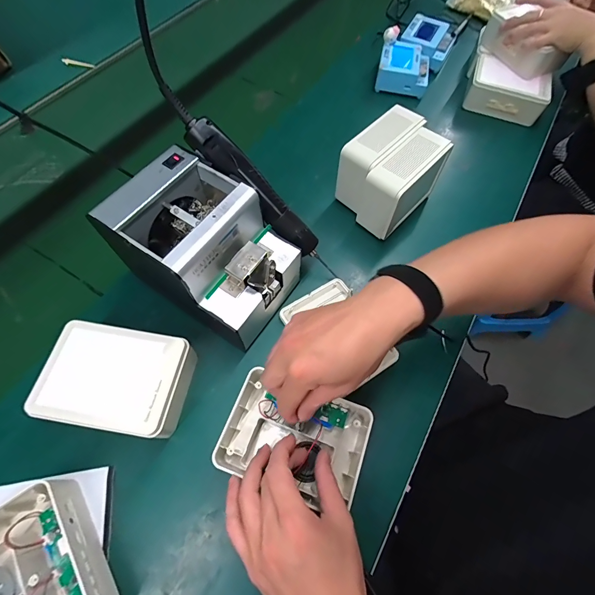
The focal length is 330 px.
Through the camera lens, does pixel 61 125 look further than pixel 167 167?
Yes

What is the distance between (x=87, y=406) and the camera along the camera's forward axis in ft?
1.15

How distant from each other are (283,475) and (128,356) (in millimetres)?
212

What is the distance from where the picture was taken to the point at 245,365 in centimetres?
42.8

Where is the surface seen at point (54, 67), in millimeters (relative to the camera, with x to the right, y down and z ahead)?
(-490, -466, 681)

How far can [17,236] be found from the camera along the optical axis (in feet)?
1.68

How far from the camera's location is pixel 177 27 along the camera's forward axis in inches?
33.66

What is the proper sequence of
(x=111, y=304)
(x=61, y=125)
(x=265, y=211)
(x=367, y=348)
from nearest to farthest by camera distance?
1. (x=367, y=348)
2. (x=265, y=211)
3. (x=111, y=304)
4. (x=61, y=125)

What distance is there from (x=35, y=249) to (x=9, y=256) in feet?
0.12

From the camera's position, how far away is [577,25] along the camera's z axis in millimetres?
516

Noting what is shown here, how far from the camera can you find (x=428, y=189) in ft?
1.68

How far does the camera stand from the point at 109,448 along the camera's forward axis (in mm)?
381

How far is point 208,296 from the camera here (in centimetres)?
37.0

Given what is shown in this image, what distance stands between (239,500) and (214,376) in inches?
6.07

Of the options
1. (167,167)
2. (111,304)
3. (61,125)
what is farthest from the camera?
(61,125)

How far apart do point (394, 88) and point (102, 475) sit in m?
0.76

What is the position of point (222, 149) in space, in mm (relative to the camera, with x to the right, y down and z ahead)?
(-82, -163, 365)

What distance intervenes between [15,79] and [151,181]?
1.988ft

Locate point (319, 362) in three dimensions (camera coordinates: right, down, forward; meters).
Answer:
(0.018, 0.052, 0.270)

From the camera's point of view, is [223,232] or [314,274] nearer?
[223,232]

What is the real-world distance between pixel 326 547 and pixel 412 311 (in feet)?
0.62

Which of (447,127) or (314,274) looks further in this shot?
(447,127)

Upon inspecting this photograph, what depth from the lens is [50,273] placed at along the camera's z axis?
0.49 meters
